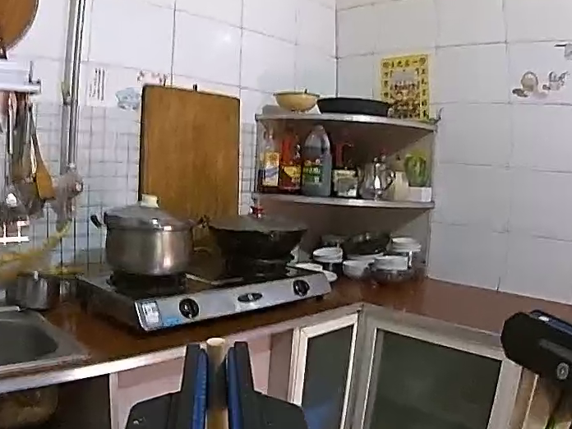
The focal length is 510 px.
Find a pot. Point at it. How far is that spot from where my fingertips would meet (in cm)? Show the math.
Where the fingertips would meet: pixel (214, 367), depth ≈ 13.1 cm
Pot: pixel (149, 240), depth ≈ 128.3 cm
Ahead = object depth - fingertip depth = 128.3 - 13.1 = 115.2 cm
Right of the fingertips ≈ -16.7 cm
Down from the fingertips ≈ -2.1 cm
Distance = √(ahead² + right² + down²) = √(115.2² + (-16.7)² + (-2.1)²) = 116.4 cm
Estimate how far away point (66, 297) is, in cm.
142.7
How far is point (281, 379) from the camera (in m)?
1.44
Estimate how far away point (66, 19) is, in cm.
144.3
